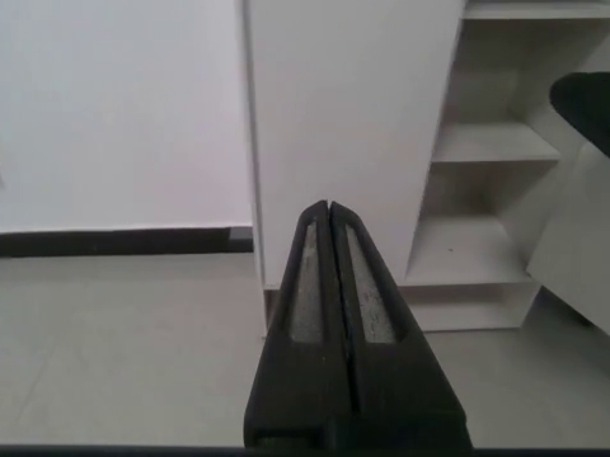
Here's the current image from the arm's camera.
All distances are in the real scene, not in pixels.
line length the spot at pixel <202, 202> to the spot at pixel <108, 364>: 13.9 inches
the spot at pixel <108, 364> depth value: 27.6 inches
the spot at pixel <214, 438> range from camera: 23.7 inches
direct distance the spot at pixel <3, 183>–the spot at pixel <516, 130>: 37.9 inches
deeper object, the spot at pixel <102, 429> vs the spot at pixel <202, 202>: The spot at pixel <202, 202>
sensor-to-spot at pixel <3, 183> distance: 31.0 inches
